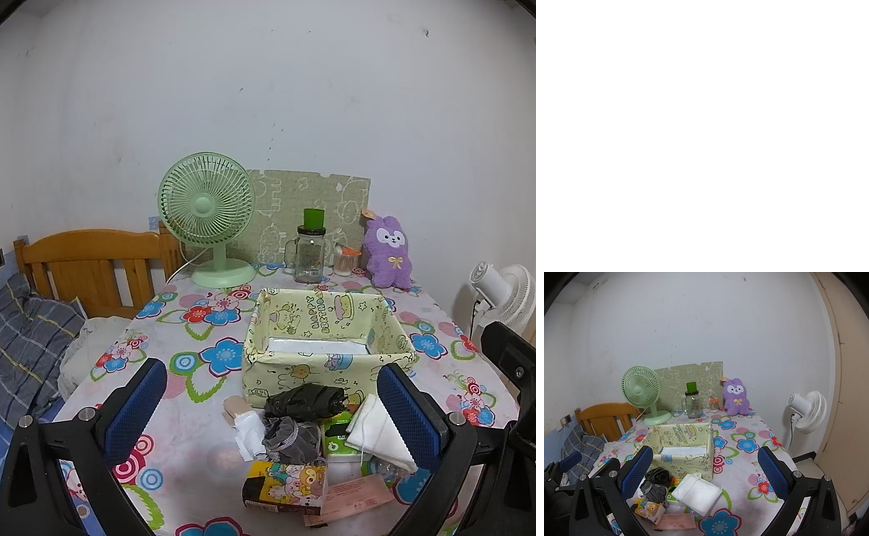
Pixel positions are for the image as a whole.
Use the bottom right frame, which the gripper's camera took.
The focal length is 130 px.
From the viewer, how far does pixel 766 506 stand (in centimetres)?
18.7

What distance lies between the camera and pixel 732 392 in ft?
2.12

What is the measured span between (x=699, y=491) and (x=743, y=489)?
4.46 inches

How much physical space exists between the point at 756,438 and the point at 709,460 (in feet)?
0.83

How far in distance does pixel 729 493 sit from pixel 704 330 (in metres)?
0.77

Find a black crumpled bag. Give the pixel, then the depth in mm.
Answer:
(657, 474), 221 mm

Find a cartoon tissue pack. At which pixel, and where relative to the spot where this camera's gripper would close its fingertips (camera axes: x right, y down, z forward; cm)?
(648, 508), offset (-12.3, 16.9, 5.2)

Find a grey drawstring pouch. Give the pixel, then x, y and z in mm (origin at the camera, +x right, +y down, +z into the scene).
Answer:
(654, 491), at (-117, 183, 223)

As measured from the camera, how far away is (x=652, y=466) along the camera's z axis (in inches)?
10.73

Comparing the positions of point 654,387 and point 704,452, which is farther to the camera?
point 654,387

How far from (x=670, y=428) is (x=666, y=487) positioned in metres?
0.19

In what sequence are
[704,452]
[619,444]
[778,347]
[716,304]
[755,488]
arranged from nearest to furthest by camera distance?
1. [755,488]
2. [704,452]
3. [619,444]
4. [716,304]
5. [778,347]

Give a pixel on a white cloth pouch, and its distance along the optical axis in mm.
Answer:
(697, 492), 211 mm

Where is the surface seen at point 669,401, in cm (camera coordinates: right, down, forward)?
(-23.7, -5.8, 78.1)

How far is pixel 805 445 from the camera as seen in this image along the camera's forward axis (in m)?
0.92

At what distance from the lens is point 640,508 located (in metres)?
0.18

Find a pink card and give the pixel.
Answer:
(676, 521)

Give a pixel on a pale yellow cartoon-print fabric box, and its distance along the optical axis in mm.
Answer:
(686, 461), 255 mm

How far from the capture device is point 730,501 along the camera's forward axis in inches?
8.70

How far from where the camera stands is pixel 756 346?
0.64 m

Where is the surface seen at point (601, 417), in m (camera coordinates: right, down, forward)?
(-0.889, 0.054, 0.794)

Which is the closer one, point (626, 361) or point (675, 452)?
point (675, 452)

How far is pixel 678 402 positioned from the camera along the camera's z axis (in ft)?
2.56
